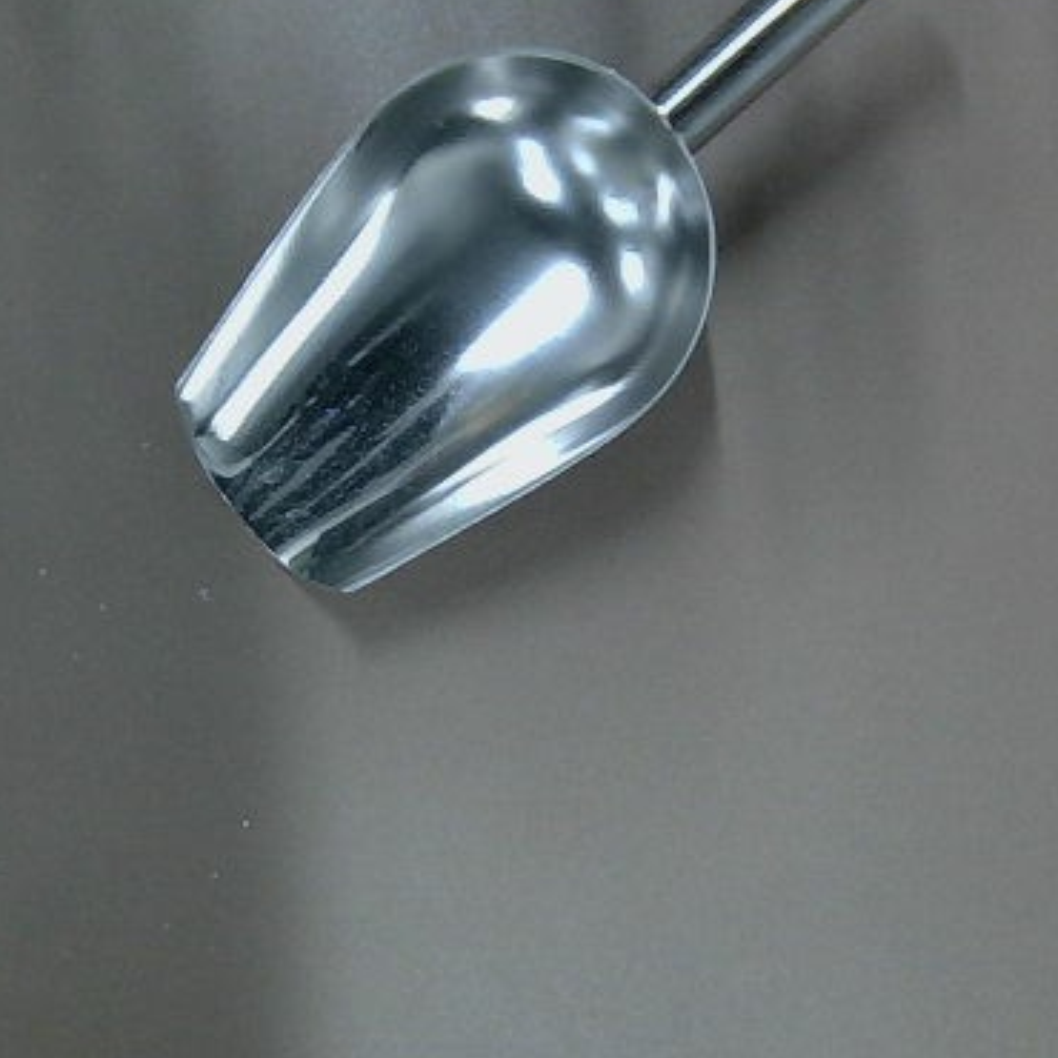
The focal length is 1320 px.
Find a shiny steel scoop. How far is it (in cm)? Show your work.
Pixel: (453, 318)
Opposite edges: (433, 72), (704, 327)
Span in pixels = sqrt((704 - 433)**2 + (327 - 72)**2) = 372 px
Physical span ~ 8.8 cm
Depth = focal length * physical span / span in pixels = 1320 * 8.8 / 372 = 31.2 cm
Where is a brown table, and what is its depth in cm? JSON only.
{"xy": [907, 864], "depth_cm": 35.3}
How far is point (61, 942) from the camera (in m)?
0.35
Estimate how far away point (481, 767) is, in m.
0.35
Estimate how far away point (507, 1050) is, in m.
0.35
